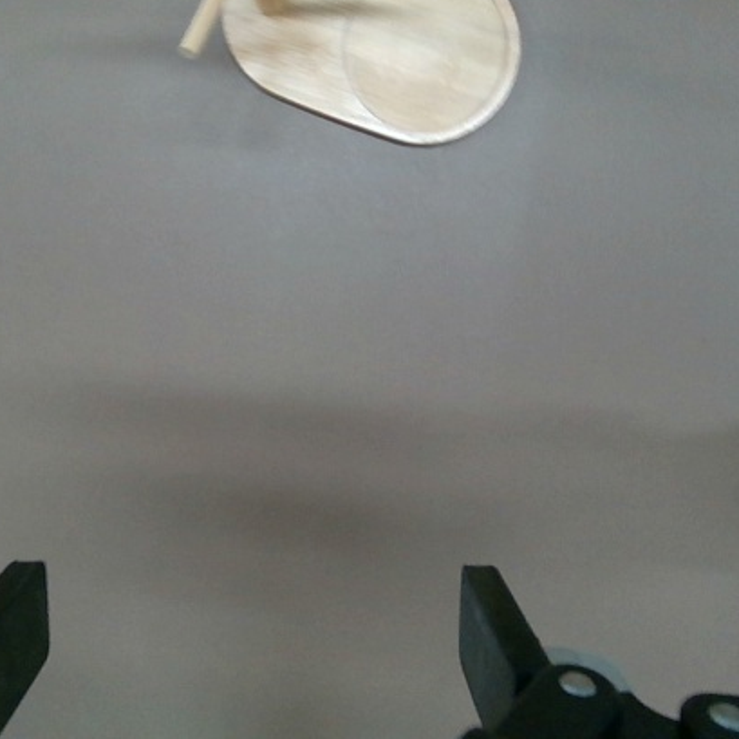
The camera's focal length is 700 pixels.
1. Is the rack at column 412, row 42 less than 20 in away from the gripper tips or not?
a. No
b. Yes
b.
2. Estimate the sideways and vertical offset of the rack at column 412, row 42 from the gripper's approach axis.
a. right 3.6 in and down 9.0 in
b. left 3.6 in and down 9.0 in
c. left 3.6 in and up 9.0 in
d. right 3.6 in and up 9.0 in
d.
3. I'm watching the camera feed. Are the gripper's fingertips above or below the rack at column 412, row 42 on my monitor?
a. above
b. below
b.
